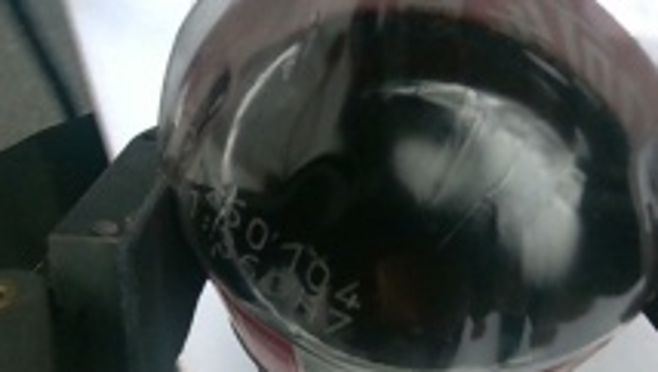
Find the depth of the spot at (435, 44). The distance between the lens and the spot at (435, 44) is 6.6 centimetres.
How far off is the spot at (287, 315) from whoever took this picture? Looking through the camera, the spot at (287, 315) is about 7.5 centimetres away.
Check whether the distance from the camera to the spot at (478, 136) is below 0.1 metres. Yes.
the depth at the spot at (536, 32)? The spot at (536, 32) lies at roughly 6.5 centimetres from the camera.
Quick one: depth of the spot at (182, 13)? Relative to the camera, the spot at (182, 13) sits at a depth of 26.7 centimetres.
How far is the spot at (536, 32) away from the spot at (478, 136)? The distance separating the spot at (536, 32) and the spot at (478, 136) is roughly 1.2 centimetres.
